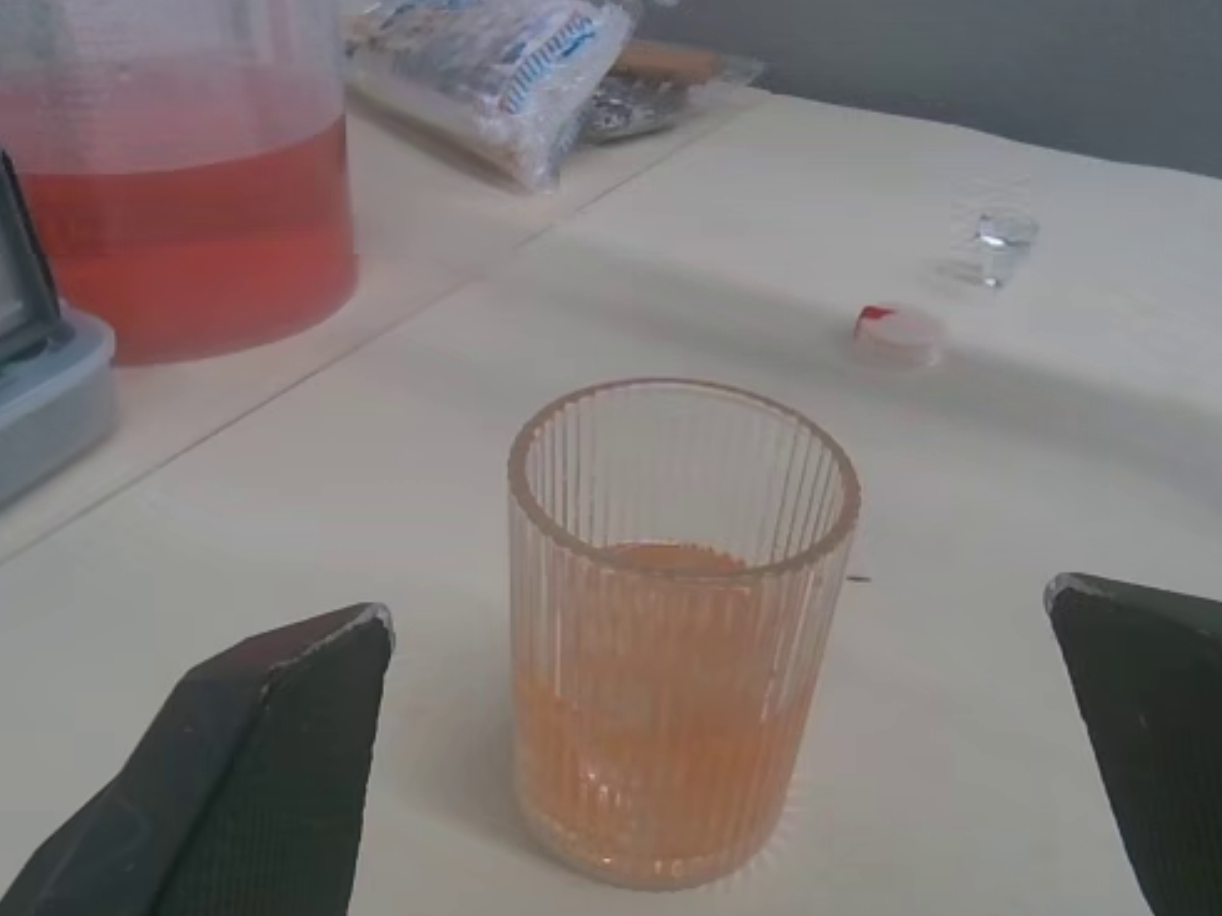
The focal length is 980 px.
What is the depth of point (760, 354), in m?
0.421
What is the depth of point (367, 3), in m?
0.621
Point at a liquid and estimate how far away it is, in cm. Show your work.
Pixel: (658, 745)
Edges: (518, 725), (797, 741)
Size in the image = sqrt((797 - 518)**2 + (741 - 725)**2) = 279 px
True size ~ 6.1 cm
Depth = focal length * true size / size in the image = 980 * 6.1 / 279 = 21.4 cm
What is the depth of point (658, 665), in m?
0.185
